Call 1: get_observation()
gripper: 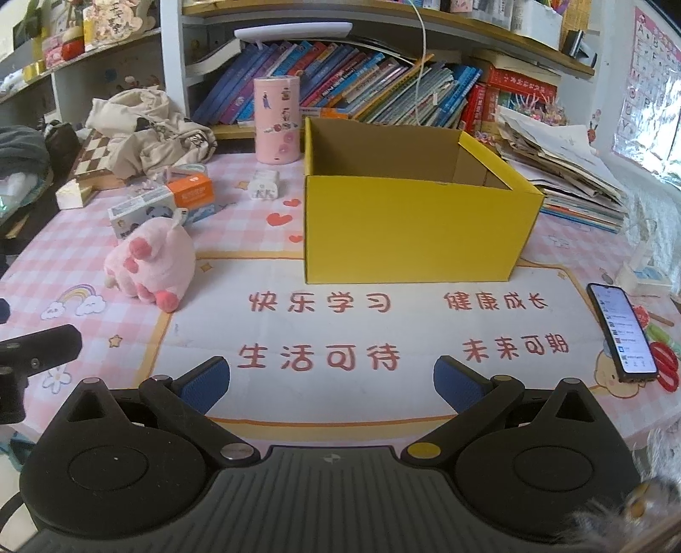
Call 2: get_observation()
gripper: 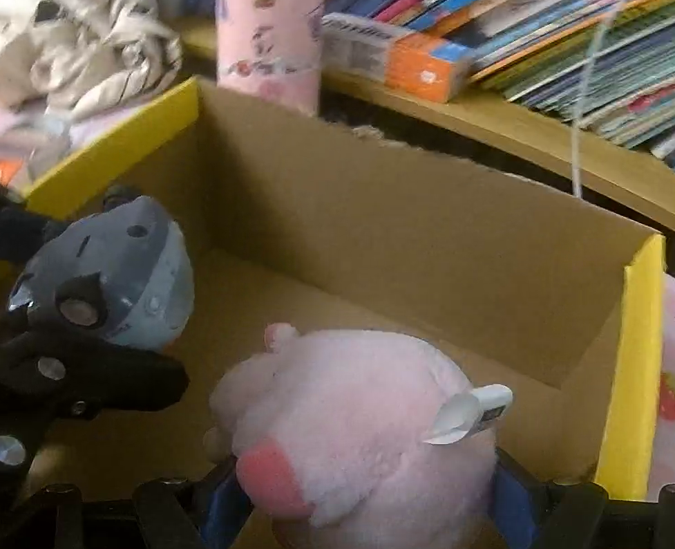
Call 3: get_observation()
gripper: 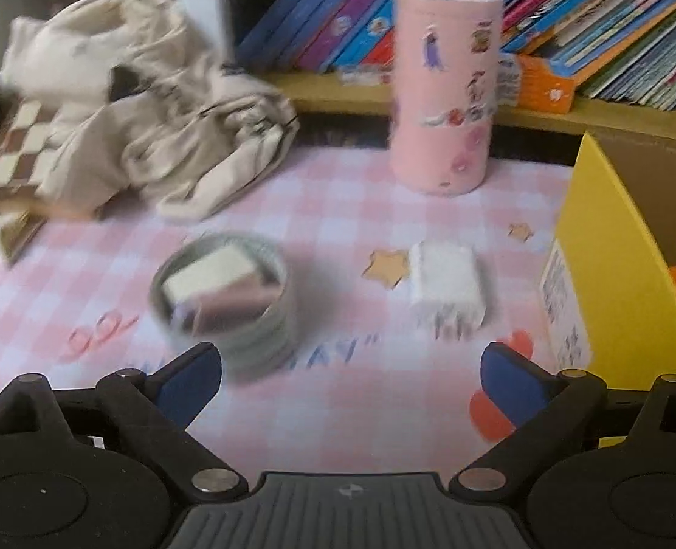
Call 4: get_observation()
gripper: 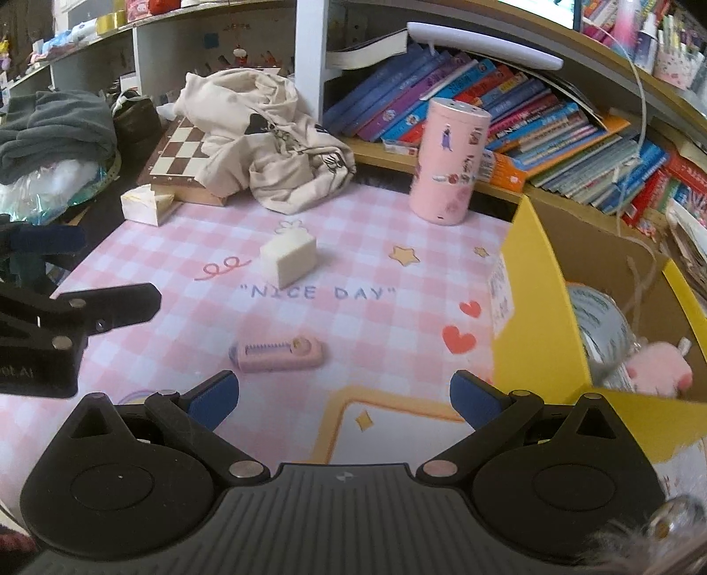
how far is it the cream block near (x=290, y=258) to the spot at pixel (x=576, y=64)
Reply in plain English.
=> ~62.5cm
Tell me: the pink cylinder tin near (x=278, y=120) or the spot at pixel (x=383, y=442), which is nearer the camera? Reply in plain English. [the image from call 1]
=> Closer: the spot at pixel (x=383, y=442)
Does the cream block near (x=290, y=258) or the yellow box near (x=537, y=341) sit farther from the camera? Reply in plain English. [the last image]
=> the cream block
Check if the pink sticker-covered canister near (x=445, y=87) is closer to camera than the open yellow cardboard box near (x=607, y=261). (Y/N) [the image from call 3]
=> N
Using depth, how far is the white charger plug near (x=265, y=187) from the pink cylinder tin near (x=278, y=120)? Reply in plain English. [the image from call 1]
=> They're about 15.7cm apart.
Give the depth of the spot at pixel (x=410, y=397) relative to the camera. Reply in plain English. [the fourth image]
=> Its depth is about 25.7cm.
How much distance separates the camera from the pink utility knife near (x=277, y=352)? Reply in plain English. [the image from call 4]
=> Roughly 26.3cm.
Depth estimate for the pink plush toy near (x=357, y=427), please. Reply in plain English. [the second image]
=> Roughly 10.4cm from the viewpoint.
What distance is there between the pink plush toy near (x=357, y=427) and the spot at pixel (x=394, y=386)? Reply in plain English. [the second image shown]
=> Somewhere around 1.3cm.
